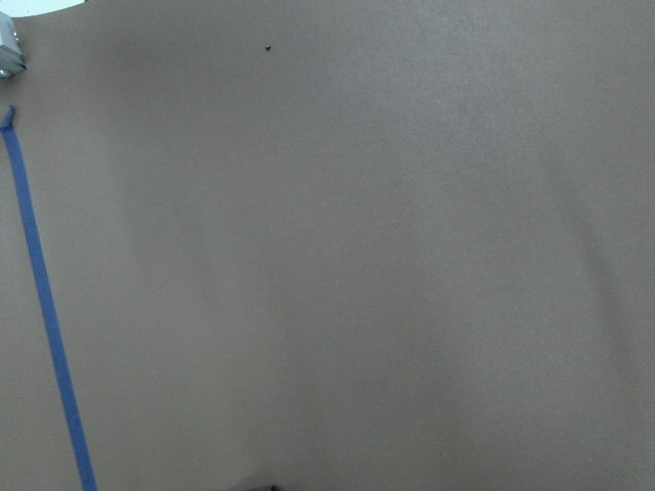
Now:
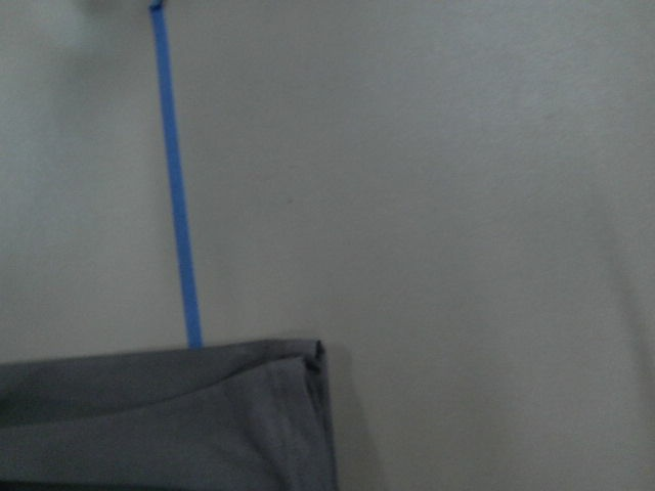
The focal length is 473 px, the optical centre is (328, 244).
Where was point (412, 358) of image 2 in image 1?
[294, 468]
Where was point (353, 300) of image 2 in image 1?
[233, 415]
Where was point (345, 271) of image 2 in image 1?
[222, 387]
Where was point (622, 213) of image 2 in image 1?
[469, 309]
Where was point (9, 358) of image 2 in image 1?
out of view
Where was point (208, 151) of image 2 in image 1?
[76, 274]
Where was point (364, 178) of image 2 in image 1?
[230, 291]
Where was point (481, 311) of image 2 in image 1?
[351, 416]
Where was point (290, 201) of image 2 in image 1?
[161, 319]
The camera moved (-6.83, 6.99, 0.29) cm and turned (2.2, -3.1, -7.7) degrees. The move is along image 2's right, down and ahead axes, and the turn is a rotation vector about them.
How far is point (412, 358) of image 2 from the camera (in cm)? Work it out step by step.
In image 1: (294, 468)
Lens distortion: small
Corrected for the turn = (294, 468) rotated by (-2.2, 3.1, 7.7) degrees = (288, 485)
Shift in y = 485 − 358 = 127 px
Pixels from centre = 485 − 244 = 241 px
Depth = (focal length × move down − pixels from centre × move ahead) ÷ shift = (473 × 6.99 − 241 × 0.29) ÷ 127 = (3306.27 − 69.89) ÷ 127 = 3236.38 ÷ 127 = 25.5 cm
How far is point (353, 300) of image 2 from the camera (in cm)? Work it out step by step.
In image 1: (233, 415)
Lens distortion: small
Corrected for the turn = (233, 415) rotated by (-2.2, 3.1, 7.7) degrees = (235, 421)
Shift in y = 421 − 300 = 121 px
Pixels from centre = 421 − 244 = 177 px
Depth = (focal length × move down − pixels from centre × move ahead) ÷ shift = (473 × 6.99 − 177 × 0.29) ÷ 121 = (3306.27 − 51.33) ÷ 121 = 3254.94 ÷ 121 = 26.9 cm
